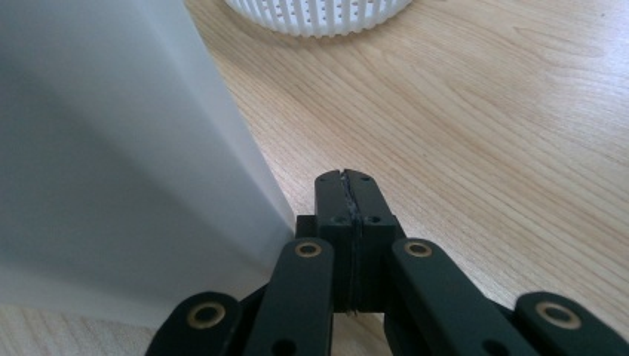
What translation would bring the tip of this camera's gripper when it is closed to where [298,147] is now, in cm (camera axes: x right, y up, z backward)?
(-1.5, 2.1, -2.1)

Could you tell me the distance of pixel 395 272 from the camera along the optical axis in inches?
2.69

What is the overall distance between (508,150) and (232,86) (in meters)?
0.122

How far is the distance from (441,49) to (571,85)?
0.054m

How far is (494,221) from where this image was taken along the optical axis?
0.108 metres

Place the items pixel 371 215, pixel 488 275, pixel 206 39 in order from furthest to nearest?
pixel 206 39 → pixel 488 275 → pixel 371 215

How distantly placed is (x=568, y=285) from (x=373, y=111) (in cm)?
9.0

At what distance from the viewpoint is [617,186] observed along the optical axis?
0.357 ft

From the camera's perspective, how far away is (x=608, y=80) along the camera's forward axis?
0.130 m

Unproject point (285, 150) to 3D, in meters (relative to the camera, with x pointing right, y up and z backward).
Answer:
(-0.011, 0.012, -0.133)

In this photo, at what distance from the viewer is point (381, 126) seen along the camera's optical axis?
0.133 metres

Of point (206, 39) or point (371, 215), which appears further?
point (206, 39)

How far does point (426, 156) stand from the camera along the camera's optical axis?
0.405ft

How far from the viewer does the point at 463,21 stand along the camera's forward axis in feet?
0.515

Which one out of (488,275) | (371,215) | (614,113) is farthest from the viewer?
(614,113)

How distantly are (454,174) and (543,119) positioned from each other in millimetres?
44

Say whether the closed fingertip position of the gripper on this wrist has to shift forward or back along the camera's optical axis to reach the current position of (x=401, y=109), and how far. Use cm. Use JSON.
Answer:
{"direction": "forward", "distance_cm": 2.4}

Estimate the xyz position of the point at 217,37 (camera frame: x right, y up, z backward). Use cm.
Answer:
(-5.2, 7.7, -17.6)

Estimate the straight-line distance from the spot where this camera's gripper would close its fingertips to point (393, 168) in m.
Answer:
0.027

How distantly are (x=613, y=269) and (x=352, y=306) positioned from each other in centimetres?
8.3

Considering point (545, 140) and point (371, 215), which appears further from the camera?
point (545, 140)

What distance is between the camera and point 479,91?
135 mm

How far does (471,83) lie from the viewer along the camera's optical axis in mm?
138

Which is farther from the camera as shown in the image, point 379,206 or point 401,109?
point 401,109

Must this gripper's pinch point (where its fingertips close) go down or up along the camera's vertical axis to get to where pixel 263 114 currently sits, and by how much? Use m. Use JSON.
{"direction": "up", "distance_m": 0.037}

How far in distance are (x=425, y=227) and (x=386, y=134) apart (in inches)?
1.63

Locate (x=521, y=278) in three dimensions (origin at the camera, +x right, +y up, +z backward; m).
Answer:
(0.064, -0.031, -0.099)
